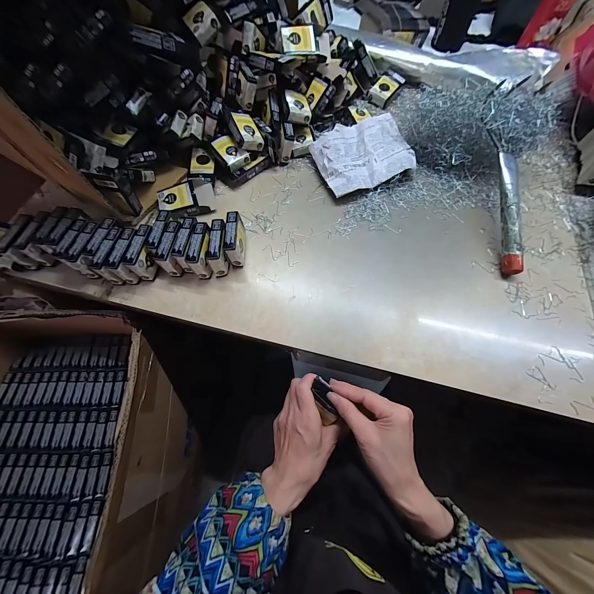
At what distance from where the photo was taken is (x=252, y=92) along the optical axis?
467 millimetres

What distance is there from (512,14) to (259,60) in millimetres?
743

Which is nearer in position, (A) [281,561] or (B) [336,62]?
(A) [281,561]

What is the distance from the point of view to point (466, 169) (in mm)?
494

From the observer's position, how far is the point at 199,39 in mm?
418

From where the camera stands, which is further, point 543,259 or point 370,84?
point 370,84

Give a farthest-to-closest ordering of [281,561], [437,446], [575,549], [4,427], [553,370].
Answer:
[437,446], [575,549], [4,427], [553,370], [281,561]

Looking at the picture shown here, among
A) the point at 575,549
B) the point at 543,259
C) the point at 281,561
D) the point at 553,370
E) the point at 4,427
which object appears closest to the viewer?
the point at 281,561

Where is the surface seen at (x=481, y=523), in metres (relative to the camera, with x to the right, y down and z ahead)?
(0.511, 0.627, 0.691)

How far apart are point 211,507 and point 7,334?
0.534 metres

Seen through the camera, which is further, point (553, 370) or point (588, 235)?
point (588, 235)

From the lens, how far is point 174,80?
0.420m

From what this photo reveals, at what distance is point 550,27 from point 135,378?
1.139 metres

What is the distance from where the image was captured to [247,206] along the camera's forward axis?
1.573 ft

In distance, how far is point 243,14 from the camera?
0.451 meters

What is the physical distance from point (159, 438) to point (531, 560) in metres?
0.893

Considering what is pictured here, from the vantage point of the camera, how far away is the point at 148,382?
1.458 ft

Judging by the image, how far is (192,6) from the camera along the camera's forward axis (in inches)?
16.54

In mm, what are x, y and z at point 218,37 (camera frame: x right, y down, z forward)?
(-143, -474, 457)

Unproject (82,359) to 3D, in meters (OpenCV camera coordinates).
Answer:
(-0.458, 0.133, 0.535)

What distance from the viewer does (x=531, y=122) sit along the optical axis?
41.7cm

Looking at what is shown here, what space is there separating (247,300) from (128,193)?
26.8 centimetres

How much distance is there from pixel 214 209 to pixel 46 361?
1.603 feet
